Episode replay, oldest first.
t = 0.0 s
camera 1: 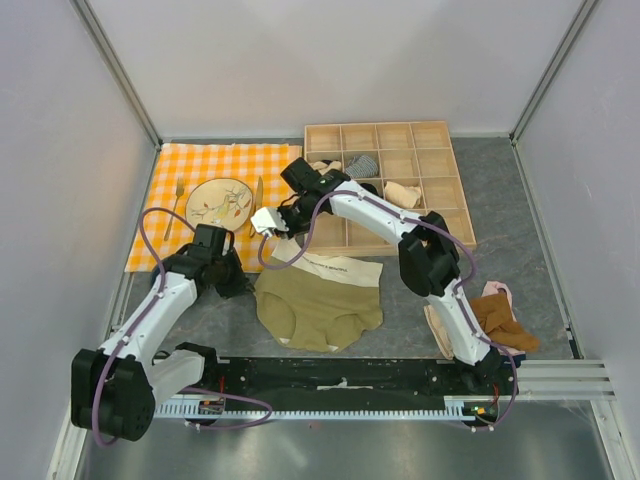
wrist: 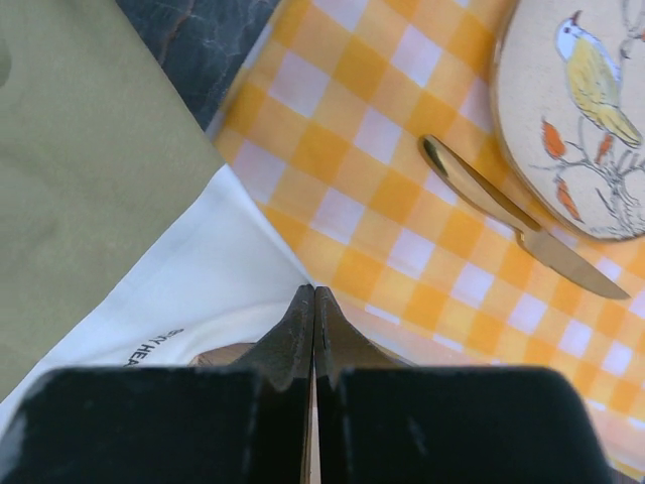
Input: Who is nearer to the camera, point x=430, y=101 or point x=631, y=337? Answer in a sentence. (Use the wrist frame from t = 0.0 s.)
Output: Point x=430, y=101 sits closer.
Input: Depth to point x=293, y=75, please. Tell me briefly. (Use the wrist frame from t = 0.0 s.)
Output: 8.0 inches or so.
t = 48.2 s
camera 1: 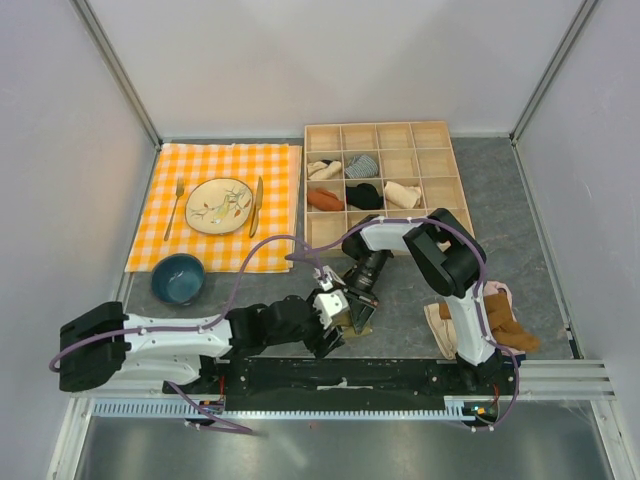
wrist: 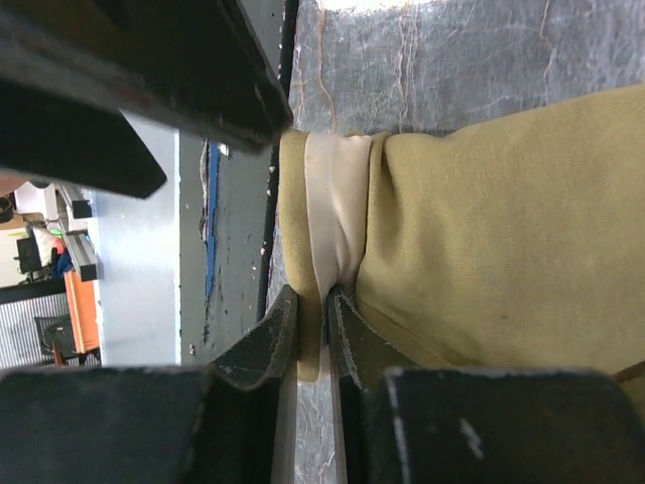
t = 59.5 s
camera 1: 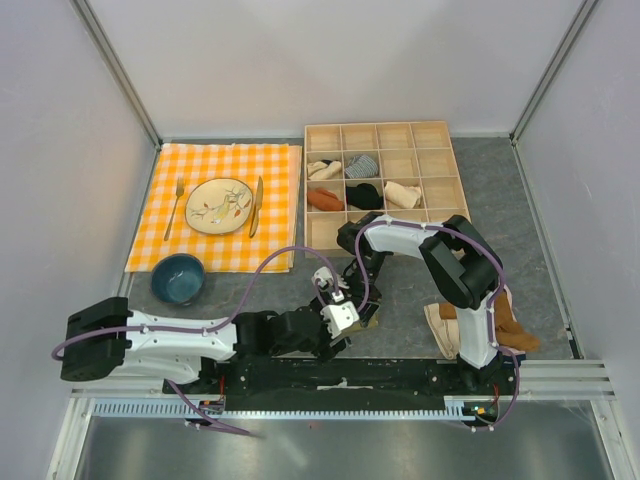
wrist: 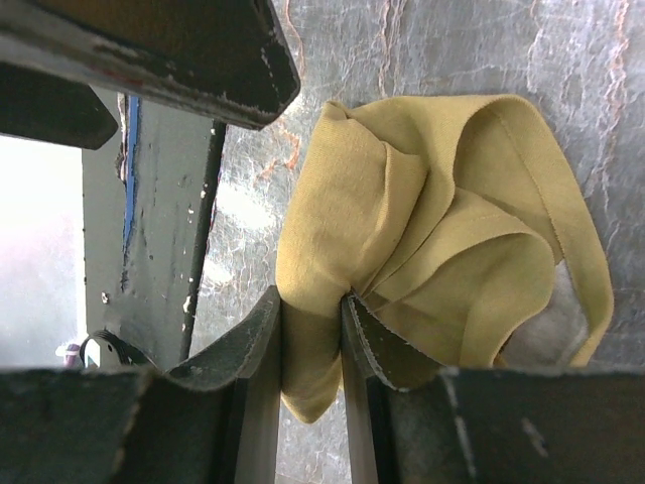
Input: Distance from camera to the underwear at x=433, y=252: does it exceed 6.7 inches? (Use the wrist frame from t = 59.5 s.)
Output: No.
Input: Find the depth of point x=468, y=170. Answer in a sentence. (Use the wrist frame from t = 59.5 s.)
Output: The camera is 4.6 inches from point x=468, y=170.
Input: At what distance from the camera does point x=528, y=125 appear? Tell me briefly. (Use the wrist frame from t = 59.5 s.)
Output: Maybe 4.1 inches.
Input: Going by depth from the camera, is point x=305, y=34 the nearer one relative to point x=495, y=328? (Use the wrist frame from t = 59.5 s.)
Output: No.
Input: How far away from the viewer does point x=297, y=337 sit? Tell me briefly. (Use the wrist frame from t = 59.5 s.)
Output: 5.2 inches or so.
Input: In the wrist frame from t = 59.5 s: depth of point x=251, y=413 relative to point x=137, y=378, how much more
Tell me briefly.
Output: Roughly 1.3 inches farther from the camera.
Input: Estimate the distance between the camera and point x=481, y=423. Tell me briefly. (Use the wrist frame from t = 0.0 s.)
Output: Approximately 1.2 inches.
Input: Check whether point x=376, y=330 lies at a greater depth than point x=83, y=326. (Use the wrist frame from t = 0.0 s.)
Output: Yes.
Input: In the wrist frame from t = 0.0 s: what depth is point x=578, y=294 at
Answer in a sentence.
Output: Its depth is about 11.2 inches.
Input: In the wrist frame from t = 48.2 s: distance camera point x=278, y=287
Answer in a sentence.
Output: It's about 7.9 inches away.
